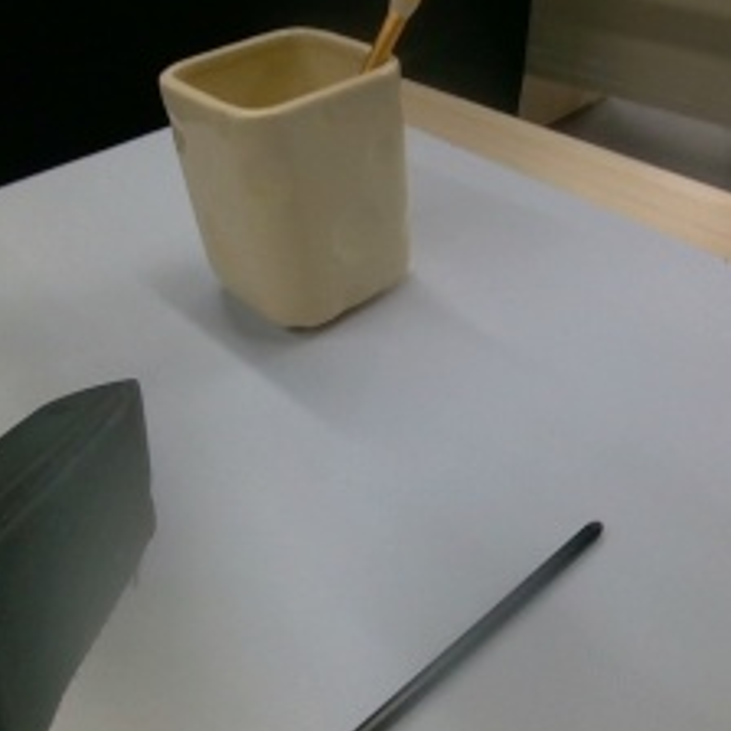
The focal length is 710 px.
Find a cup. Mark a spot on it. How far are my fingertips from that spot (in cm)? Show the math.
Where the fingertips would meet: at (465, 401), depth ~ 11.2 cm
Cup: at (295, 174), depth ~ 27.8 cm
Forward = object depth - fingertip depth = 27.8 - 11.2 = 16.6 cm
Right of the fingertips ~ -5.4 cm
Down from the fingertips ~ -7.9 cm
Distance = sqrt(forward**2 + right**2 + down**2) = sqrt(16.6**2 + (-5.4)**2 + (-7.9)**2) = 19.2 cm
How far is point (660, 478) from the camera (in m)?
0.259
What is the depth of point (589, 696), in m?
0.203
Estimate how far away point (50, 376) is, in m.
0.323
